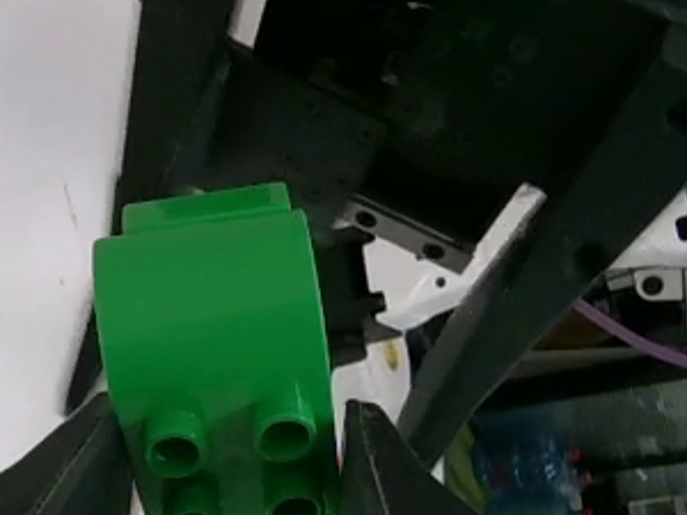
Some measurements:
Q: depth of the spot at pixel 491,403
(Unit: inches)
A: Roughly 174.2 in.
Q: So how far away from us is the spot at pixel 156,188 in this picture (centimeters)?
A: Roughly 19.0 cm.
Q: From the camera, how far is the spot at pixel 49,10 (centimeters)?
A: Roughly 58.6 cm.
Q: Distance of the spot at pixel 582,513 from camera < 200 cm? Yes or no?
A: No.
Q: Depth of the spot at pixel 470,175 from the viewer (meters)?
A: Roughly 0.213 m.
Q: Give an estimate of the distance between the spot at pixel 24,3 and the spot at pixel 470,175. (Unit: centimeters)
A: Roughly 44.2 cm.
